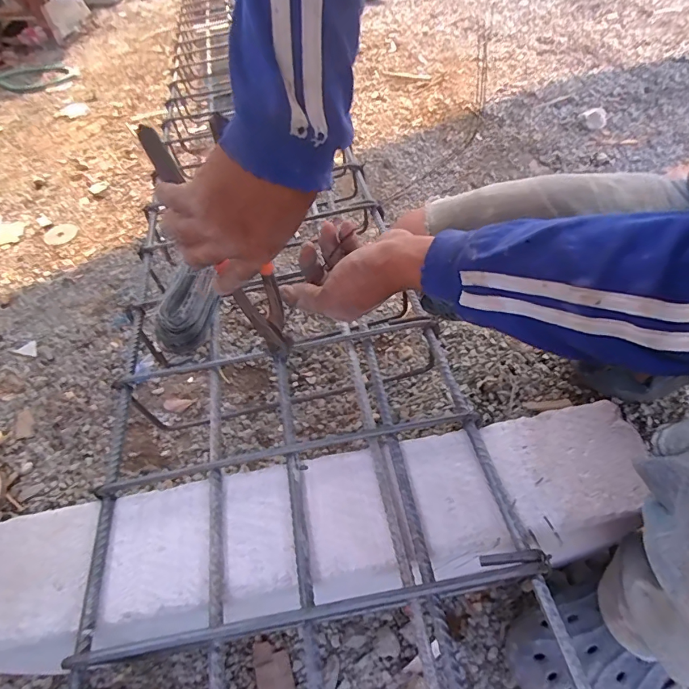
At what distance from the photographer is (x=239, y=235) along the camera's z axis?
0.29m

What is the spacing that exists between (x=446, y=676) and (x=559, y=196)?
17.48 inches

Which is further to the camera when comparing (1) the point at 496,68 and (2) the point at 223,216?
(1) the point at 496,68

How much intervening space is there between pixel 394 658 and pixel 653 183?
558 millimetres

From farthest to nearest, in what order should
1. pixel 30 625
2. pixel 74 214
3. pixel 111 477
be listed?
pixel 74 214 → pixel 111 477 → pixel 30 625

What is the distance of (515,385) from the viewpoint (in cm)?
65.3

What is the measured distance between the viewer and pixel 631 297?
0.817 feet

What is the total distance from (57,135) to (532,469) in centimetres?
168.2

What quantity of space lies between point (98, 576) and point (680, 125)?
1432 millimetres

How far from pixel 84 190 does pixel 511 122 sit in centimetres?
117.4

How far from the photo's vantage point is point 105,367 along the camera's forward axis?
74.0cm

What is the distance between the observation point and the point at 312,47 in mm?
228

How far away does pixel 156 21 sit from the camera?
7.323 feet

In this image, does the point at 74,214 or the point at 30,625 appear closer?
the point at 30,625

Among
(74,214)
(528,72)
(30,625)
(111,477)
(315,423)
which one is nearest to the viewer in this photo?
(30,625)

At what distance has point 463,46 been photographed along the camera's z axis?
5.126 feet

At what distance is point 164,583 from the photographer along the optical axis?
33.3 cm

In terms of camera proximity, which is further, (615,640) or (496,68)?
(496,68)

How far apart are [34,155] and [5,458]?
108.3cm

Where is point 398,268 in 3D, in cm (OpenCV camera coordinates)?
(4.5, -6.3, 35.5)

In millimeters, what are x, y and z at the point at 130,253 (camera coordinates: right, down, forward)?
(-472, -201, 947)

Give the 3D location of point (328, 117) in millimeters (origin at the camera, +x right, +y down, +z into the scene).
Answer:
(-9, -133, 251)

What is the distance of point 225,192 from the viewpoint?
0.28 meters
